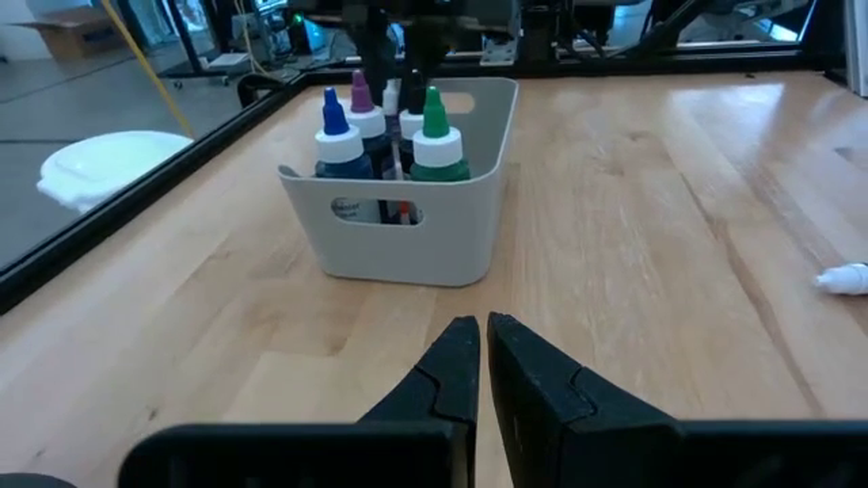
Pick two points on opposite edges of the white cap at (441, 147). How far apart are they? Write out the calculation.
Real size ≈ 2.6 cm
Edge pixels: (414, 150), (462, 146)
Size in pixels = √((462 - 414)² + (150 - 146)²) = 48 px
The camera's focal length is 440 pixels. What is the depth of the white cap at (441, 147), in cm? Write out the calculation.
Depth = focal length × real size / size in pixels = 440 × 2.6 / 48 = 23.8 cm
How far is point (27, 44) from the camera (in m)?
4.556
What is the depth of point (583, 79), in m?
0.630
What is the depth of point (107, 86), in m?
4.106
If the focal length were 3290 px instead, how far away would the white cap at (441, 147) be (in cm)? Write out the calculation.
Depth = focal length × real size / size in pixels = 3290 × 2.6 / 48 = 178.2 cm
